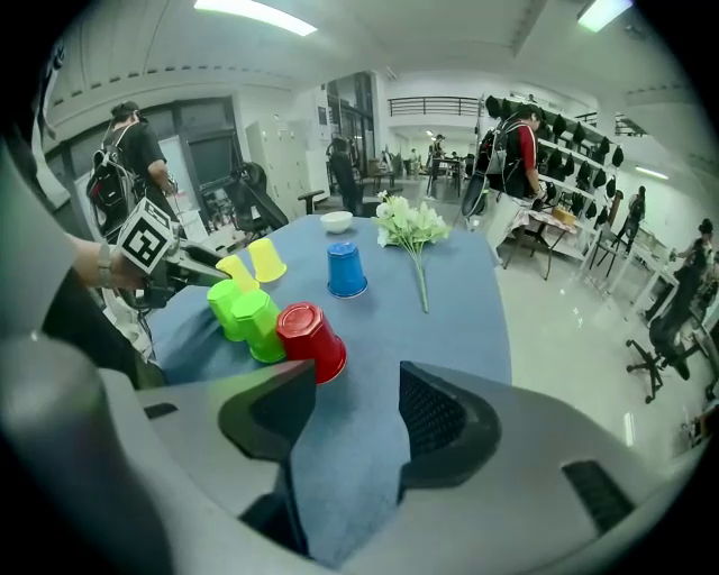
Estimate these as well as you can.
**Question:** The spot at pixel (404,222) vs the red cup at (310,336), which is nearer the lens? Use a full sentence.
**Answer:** Of the spot at pixel (404,222) and the red cup at (310,336), the one in front from the camera's view is the red cup at (310,336).

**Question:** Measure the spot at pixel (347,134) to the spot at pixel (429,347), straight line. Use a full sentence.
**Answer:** The 3D distance between the spot at pixel (347,134) and the spot at pixel (429,347) comes to 216.1 inches.

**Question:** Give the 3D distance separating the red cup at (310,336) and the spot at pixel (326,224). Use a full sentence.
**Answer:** The estimated distance from the spot at pixel (326,224) to the red cup at (310,336) is 16.2 inches.

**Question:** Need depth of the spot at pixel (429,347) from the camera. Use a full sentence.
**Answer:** The spot at pixel (429,347) lies at roughly 8.0 inches from the camera.

